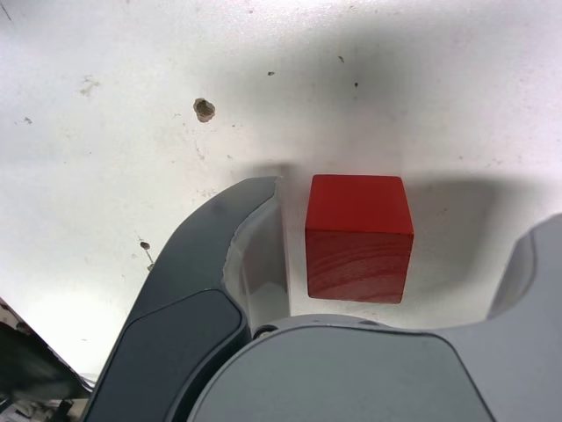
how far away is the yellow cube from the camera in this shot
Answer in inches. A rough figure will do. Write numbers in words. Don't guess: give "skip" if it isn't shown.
skip
The surface at (39, 27) is how far from the camera (inches)? A rough figure will do. Write numbers in words.
Five inches.
Find a red cube and give the pixel. Don't guess: give "skip" if it isn't shown.
(357, 236)
